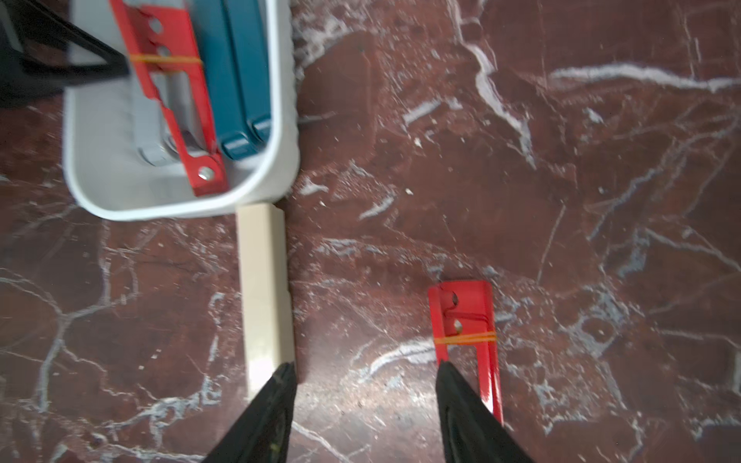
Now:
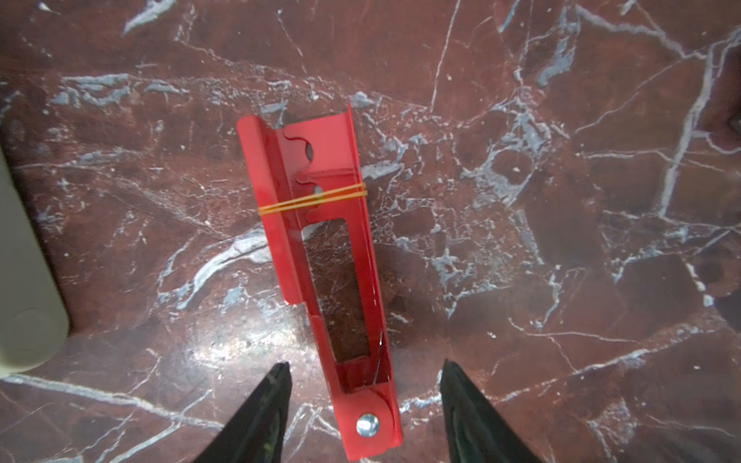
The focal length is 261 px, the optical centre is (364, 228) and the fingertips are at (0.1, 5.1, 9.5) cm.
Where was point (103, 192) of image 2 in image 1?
[330, 302]
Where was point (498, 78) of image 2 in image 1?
[587, 269]
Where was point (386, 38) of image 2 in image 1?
[509, 236]
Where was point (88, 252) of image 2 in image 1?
[315, 335]
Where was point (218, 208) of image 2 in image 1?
[393, 323]
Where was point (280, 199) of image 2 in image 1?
[445, 334]
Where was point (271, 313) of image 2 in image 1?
[416, 400]
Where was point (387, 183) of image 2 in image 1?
[503, 326]
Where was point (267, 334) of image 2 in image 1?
[411, 414]
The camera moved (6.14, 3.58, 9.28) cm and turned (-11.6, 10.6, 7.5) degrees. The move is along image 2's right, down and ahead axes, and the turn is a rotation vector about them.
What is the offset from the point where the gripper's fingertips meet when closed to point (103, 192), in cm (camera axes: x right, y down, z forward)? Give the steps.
Match in image 1: (330, 302)
Lens distortion: small
Without the rotation = (330, 302) rotated by (11.6, -10.6, -7.5) degrees = (288, 256)
Parallax in x = 288 - 103 = 185 px
Pixels from centre = 288 - 364 = -76 px
Depth = (focal length × move right - pixels from centre × move ahead) / parallax = (261 × 6.14 - (-76) × 9.28) / 185 = (1602.54 - (-705.28)) / 185 = 2307.82 / 185 = 12.5 cm
Right of the camera ≈ -12.6 cm
Down from the camera ≈ -1.6 cm
From the fingertips = (right, down, depth) - fingertips = (-12.6, -1.6, 12.5) - (0.1, 5.1, 9.5) = (-12.7, -6.7, 3.0) cm
Is that point where the fingertips would close? no
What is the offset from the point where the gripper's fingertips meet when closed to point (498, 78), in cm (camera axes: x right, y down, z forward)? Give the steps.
Match in image 1: (587, 269)
Lens distortion: small, but non-square pixels can throw off triangulation
Depth ≈ 12.9 cm
Right of the camera ≈ 6.7 cm
Down from the camera ≈ -6.9 cm
From the fingertips = (right, down, depth) - fingertips = (6.7, -6.9, 12.9) - (0.1, 5.1, 9.5) = (6.6, -12.0, 3.4) cm
Is that point where the fingertips would close? no
